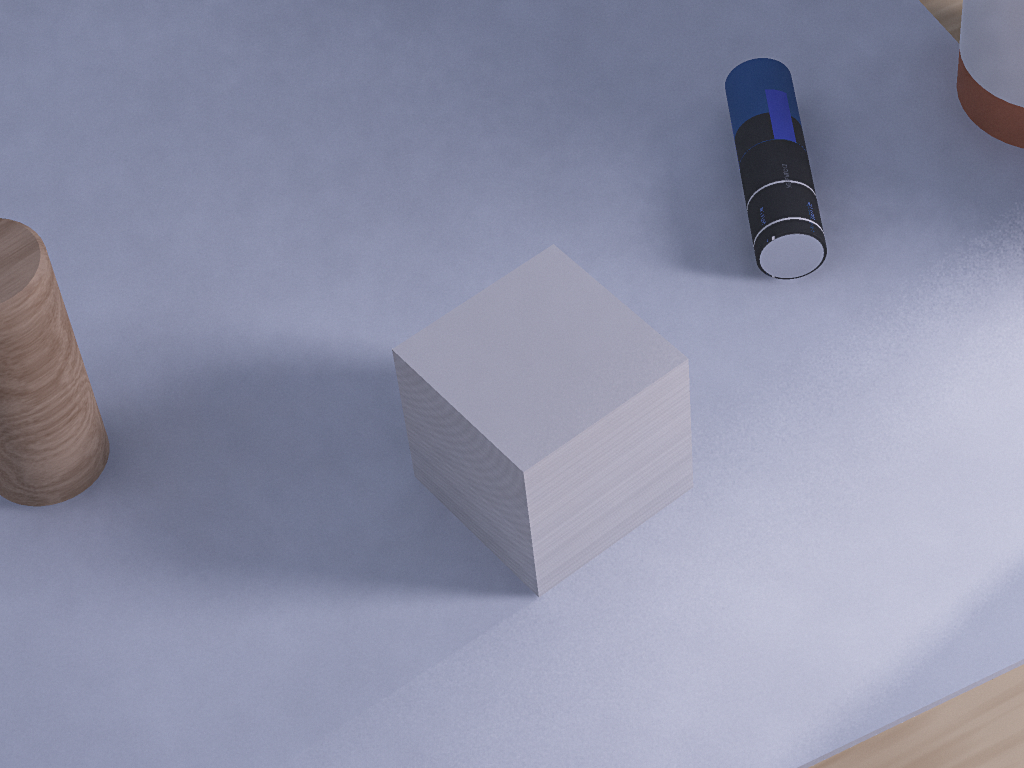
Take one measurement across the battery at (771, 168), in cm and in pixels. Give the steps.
True size ≈ 1.8 cm
Opposite edges: (741, 174), (808, 162)
Size in pixels = √((808 - 741)² + (174 - 162)²) = 68 px
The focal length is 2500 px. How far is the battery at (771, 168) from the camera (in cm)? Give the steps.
Distance from the camera = focal length · true size / size in pixels = 2500 · 1.8 / 68 = 66.2 cm
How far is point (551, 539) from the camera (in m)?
0.576
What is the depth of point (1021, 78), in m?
0.651
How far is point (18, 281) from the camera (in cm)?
56.6
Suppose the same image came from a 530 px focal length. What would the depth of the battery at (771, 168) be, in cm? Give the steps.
Distance from the camera = focal length · true size / size in pixels = 530 · 1.8 / 68 = 14.0 cm
